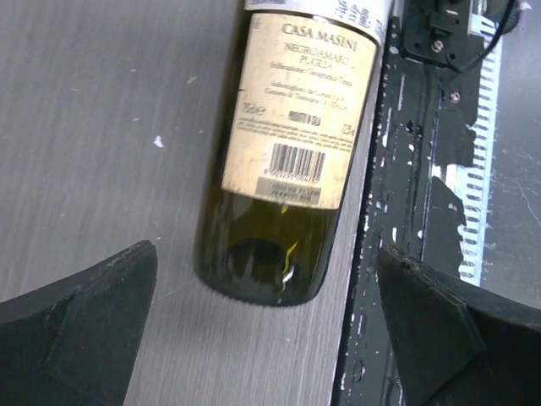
The surface at (270, 33) lies at a distance from the surface at (313, 191) of about 7.0 centimeters.
From the lens, the surface at (420, 26) is about 37.1 centimeters away.
Measured in 3D, the distance from the surface at (417, 148) to the surface at (535, 200) is 14.1 centimeters.
The surface at (254, 219) lies at a distance from the surface at (420, 26) of about 32.3 centimeters.
Of the surface at (417, 148) and the surface at (254, 219), nearest the camera position is the surface at (254, 219).
The depth of the surface at (328, 143) is 16.1 centimeters.
From the lens, the surface at (313, 191) is about 16.4 centimeters away.
